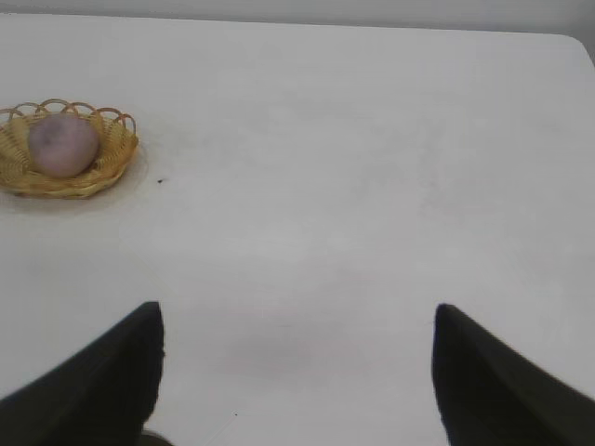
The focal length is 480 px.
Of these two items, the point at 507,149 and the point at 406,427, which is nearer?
the point at 406,427

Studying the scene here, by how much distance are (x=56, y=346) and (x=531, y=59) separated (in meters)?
0.585

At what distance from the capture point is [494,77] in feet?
1.839

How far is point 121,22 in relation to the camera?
0.645 m

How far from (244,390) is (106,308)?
12.9 cm

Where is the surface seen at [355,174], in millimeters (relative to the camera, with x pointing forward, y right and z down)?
(462, 53, -37)

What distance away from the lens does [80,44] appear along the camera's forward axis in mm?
612

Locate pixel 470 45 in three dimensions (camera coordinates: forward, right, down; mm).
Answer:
(605, 214, -210)

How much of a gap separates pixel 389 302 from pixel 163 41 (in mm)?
449

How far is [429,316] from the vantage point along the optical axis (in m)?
0.364

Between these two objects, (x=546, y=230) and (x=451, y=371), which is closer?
(x=451, y=371)

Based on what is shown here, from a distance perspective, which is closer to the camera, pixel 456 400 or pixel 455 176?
pixel 456 400

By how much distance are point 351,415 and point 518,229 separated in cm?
22.0

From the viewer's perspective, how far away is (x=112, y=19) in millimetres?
654

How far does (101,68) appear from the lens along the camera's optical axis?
1.890ft

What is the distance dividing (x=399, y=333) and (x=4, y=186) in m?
0.363

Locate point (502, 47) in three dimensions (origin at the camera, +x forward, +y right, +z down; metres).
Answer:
(0.601, 0.252, -0.206)

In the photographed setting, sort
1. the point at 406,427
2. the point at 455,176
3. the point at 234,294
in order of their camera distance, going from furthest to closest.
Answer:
the point at 455,176 → the point at 234,294 → the point at 406,427

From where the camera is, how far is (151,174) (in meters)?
0.464

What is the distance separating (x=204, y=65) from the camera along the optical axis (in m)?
0.578

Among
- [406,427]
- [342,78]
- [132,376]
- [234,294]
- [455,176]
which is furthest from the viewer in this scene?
[342,78]

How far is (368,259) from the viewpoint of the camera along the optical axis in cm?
39.8

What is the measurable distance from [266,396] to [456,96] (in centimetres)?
38.8
